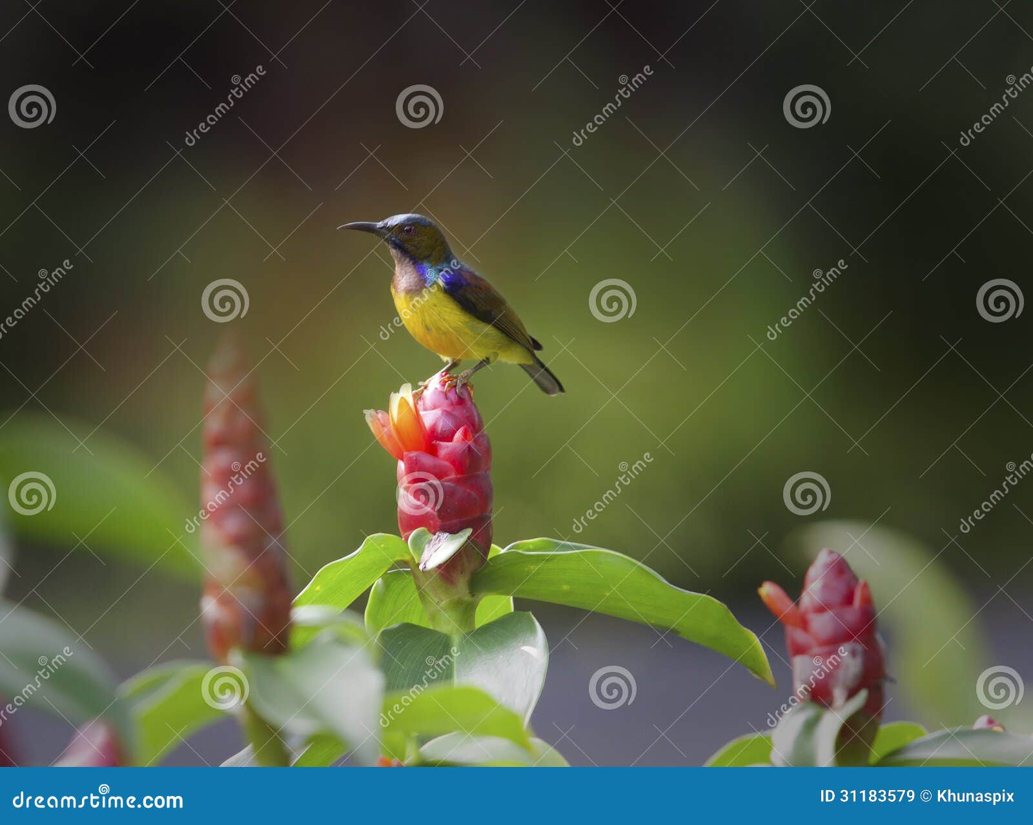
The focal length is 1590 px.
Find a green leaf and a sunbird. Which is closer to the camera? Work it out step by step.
Green leaf: at (618, 595), depth ≈ 62.1 cm
Sunbird: at (454, 304), depth ≈ 86.6 cm
Comparison: 62.1 < 86.6
Closer to the camera: green leaf
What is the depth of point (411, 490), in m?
0.635
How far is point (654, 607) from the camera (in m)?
0.619
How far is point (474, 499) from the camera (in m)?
0.632
